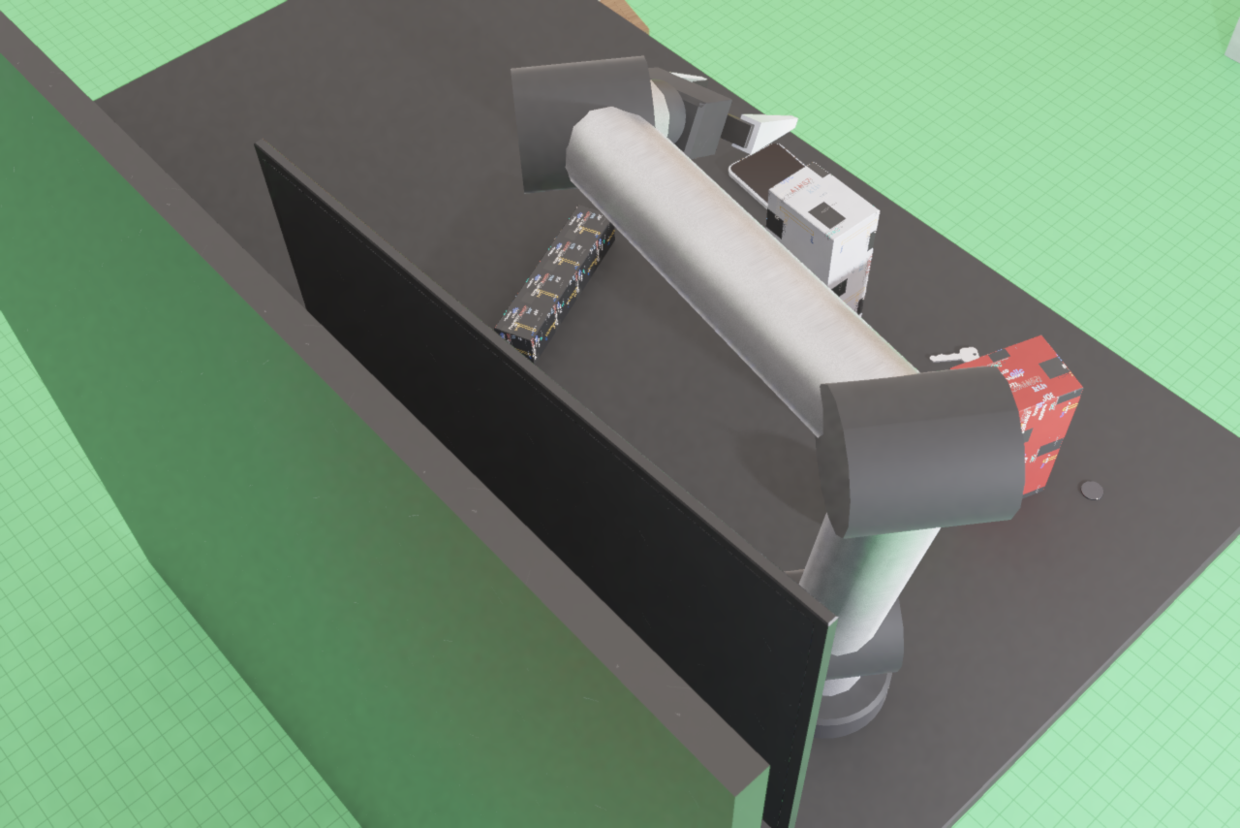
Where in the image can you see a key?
(961,356)

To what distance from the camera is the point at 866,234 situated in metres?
1.352

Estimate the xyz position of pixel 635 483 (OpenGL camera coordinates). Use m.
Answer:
(0.009, -0.041, -0.812)

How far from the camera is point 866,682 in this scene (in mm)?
1192

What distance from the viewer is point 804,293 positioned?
2.823 feet

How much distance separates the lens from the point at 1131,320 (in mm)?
2629

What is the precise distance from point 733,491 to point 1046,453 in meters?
0.297

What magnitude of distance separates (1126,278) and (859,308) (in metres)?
1.452

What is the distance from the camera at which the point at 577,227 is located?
1.519 metres

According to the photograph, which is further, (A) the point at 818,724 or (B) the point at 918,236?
(B) the point at 918,236

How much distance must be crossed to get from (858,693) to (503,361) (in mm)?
511

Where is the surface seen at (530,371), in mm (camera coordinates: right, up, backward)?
(-54, 26, -838)

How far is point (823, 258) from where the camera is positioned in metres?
1.347

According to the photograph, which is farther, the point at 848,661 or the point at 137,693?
the point at 137,693

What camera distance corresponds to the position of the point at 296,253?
3.412 feet

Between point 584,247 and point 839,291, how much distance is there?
0.942ft

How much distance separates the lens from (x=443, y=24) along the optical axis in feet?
5.905

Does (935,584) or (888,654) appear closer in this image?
(888,654)
